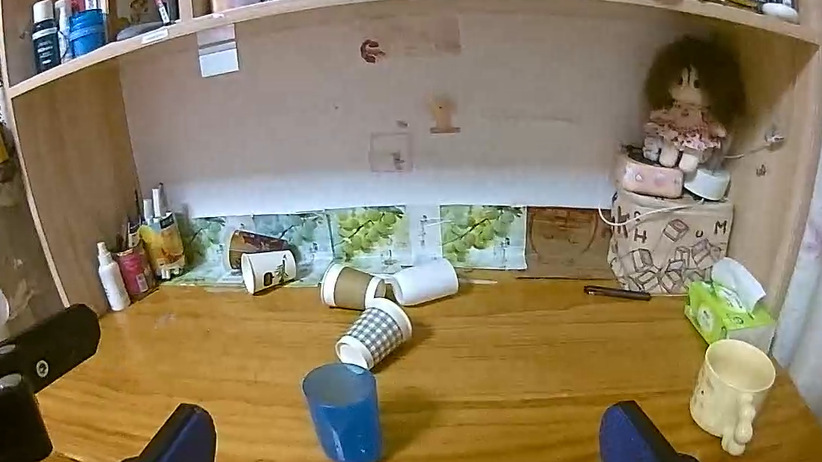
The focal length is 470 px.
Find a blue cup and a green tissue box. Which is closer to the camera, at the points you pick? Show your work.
Blue cup: at (342, 394), depth ≈ 40.8 cm
Green tissue box: at (712, 306), depth ≈ 54.5 cm
Comparison: 40.8 < 54.5
Answer: blue cup
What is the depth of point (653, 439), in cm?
9.1
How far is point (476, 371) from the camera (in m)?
0.572
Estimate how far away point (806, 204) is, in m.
0.444
